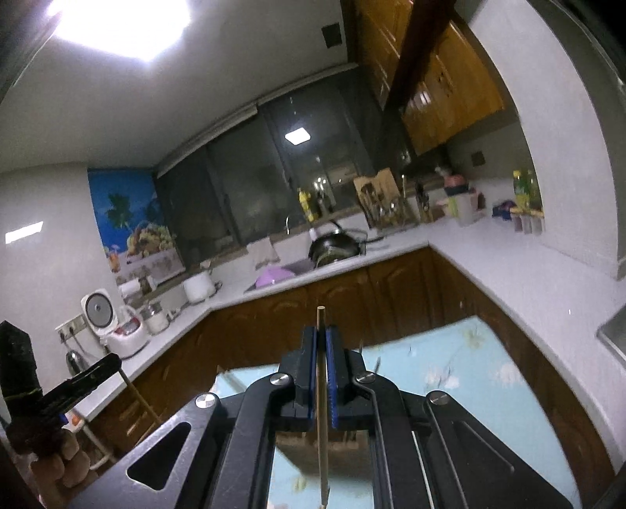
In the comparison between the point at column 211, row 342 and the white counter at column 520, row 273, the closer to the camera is the white counter at column 520, row 273.
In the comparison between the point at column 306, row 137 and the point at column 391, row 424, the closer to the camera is the point at column 391, row 424.
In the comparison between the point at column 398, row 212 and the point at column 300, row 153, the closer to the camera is the point at column 398, row 212.
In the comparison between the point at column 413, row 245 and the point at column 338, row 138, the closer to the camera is the point at column 413, row 245.
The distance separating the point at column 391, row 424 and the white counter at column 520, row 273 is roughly 2 ft.
